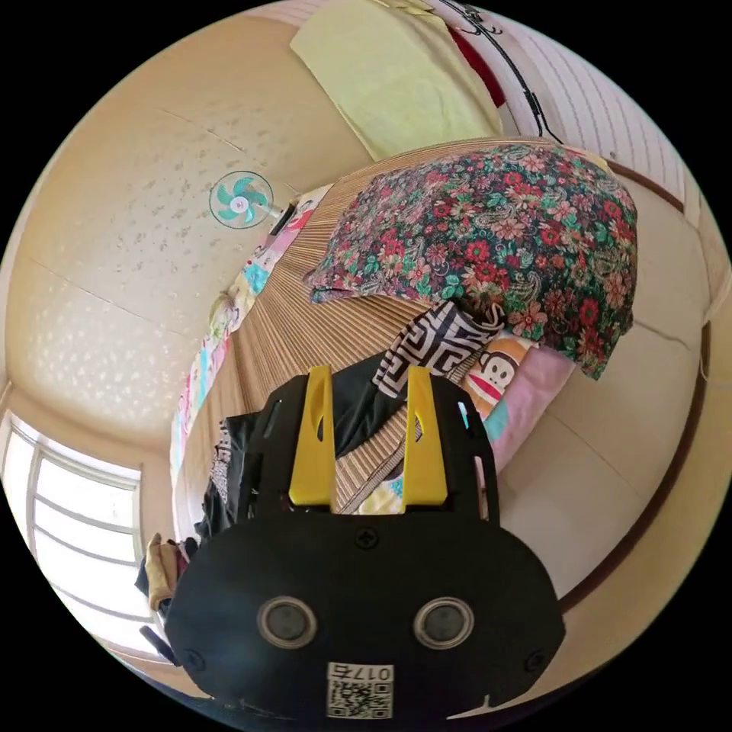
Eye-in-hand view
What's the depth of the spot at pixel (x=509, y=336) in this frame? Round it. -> 7 inches
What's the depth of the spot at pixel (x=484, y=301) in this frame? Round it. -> 8 inches
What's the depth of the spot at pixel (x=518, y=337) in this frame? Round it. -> 7 inches
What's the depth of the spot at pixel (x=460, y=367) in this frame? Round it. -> 9 inches
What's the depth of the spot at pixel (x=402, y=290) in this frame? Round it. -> 11 inches
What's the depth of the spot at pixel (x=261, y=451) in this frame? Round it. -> 3 inches
